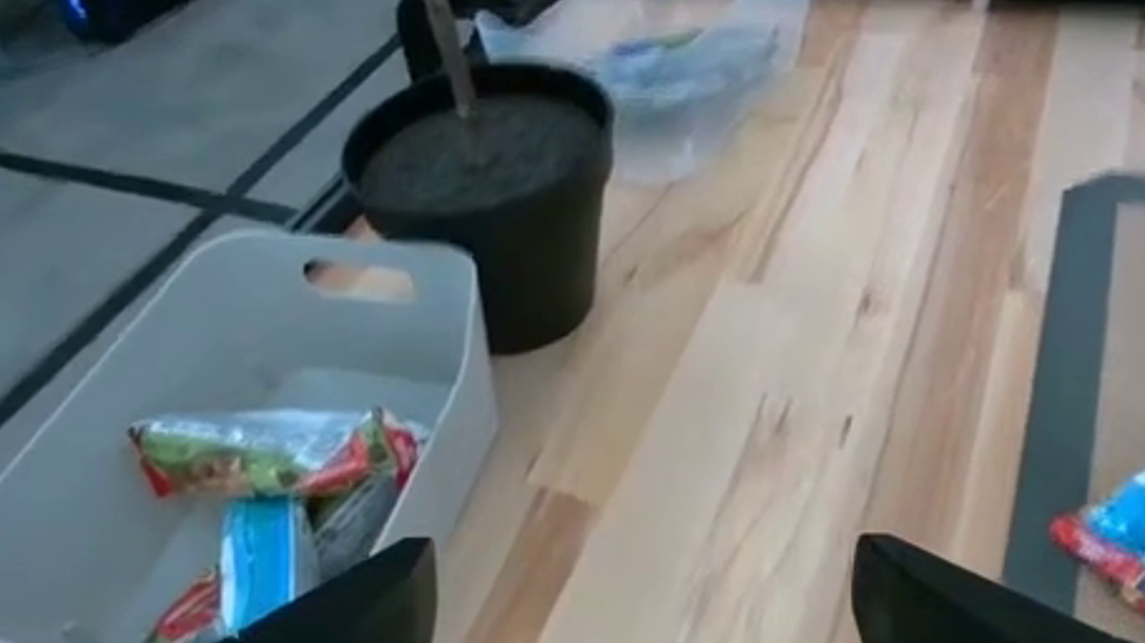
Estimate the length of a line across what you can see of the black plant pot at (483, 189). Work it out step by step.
Real size ≈ 13.1 cm
Opposite edges: (379, 104), (597, 252)
Apparent size = √((597 − 379)² + (252 − 104)²) = 263 px
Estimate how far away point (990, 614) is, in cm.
8.0
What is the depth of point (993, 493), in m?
0.319
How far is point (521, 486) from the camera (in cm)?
35.4
